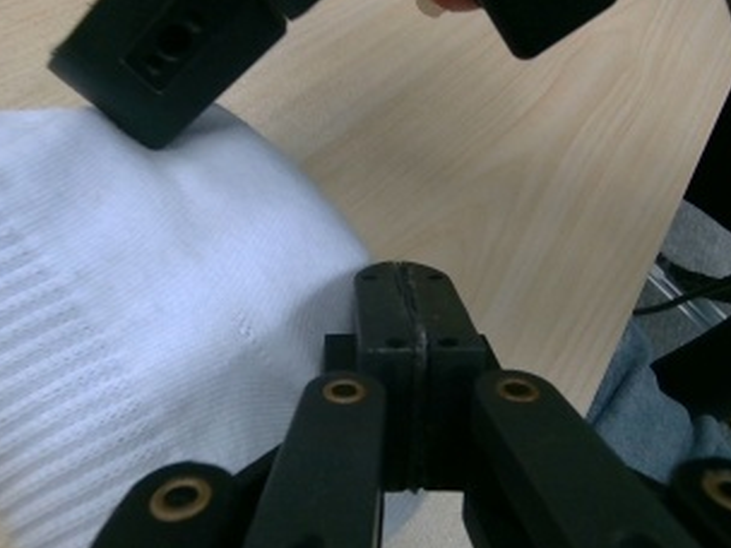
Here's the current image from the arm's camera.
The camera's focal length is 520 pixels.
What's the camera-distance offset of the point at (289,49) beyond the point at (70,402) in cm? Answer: Roughly 8.0 centimetres
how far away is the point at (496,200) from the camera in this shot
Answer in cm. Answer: Roughly 17.5 centimetres
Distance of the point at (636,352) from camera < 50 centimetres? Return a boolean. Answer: True
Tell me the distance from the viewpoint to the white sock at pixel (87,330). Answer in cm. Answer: Roughly 8.3 centimetres
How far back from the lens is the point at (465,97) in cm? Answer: Roughly 18.8 centimetres
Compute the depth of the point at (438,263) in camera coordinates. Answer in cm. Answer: Roughly 15.5 centimetres
